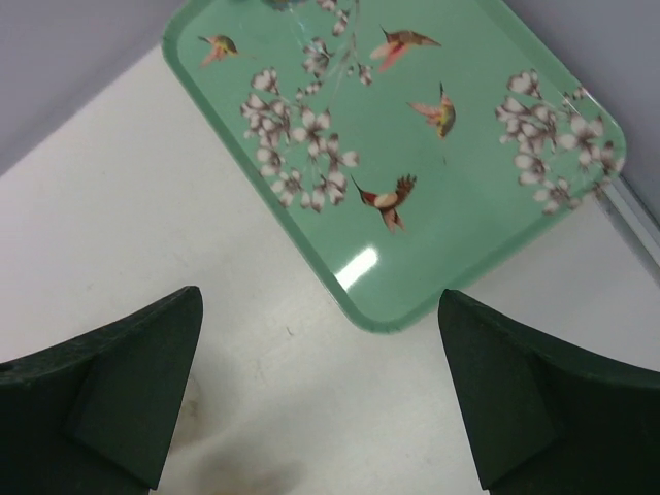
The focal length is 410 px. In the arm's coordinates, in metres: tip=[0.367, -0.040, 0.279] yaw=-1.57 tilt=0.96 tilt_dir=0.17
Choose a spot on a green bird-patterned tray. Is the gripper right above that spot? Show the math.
Green bird-patterned tray: pixel (414, 136)
Going straight down, the gripper lands at: (389, 282)
Gap right in the image: about 0.027 m
Gap up in the image: about 0.148 m
Image right, in the arm's axes = (cos(yaw), sin(yaw)) = (cos(-1.57), sin(-1.57)) = (0.001, -1.000)
Image up, in the arm's axes = (-sin(yaw), cos(yaw)) = (1.000, 0.001)
Move = gap right * image right + gap up * image up = 0.027 * (0.001, -1.000) + 0.148 * (1.000, 0.001) = (0.148, -0.027) m
Goal = tip + move = (0.367, -0.040) + (0.148, -0.027) = (0.515, -0.067) m
Distance to move = sqrt(0.148^2 + (-0.027)^2) = 0.150 m
Lined up (within 0.02 m)? 0.150 >= 0.02, so no
